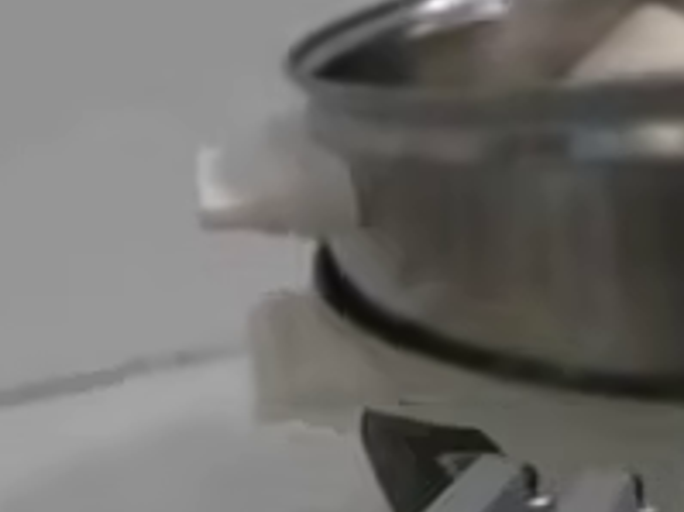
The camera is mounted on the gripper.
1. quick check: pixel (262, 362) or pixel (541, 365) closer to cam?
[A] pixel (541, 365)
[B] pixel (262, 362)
A
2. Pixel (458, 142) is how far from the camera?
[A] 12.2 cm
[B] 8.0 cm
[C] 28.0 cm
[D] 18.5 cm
C
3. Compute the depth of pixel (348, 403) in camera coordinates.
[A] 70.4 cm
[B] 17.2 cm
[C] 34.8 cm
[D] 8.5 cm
C
